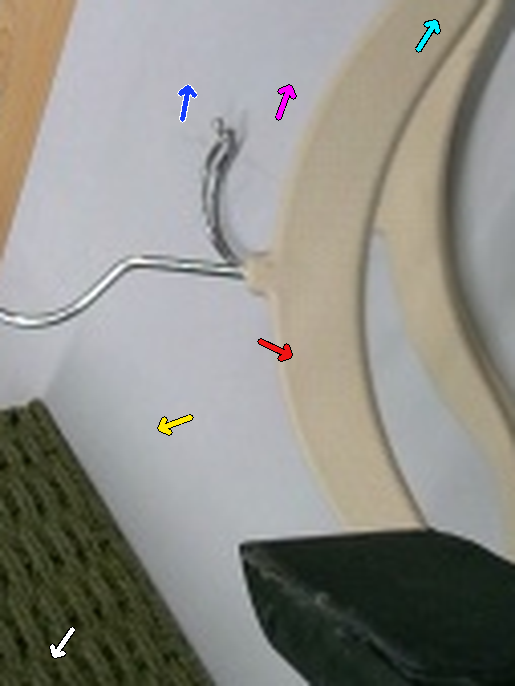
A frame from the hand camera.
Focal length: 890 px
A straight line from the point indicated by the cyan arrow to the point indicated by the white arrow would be 275 mm long.
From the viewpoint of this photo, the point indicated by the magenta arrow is 279 mm away.
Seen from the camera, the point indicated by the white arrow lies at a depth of 341 mm.
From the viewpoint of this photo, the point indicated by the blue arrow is 315 mm away.
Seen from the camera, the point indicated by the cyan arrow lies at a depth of 168 mm.
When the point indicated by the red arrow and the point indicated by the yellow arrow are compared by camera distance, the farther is the point indicated by the yellow arrow.
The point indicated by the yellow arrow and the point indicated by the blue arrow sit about 136 mm from each other.
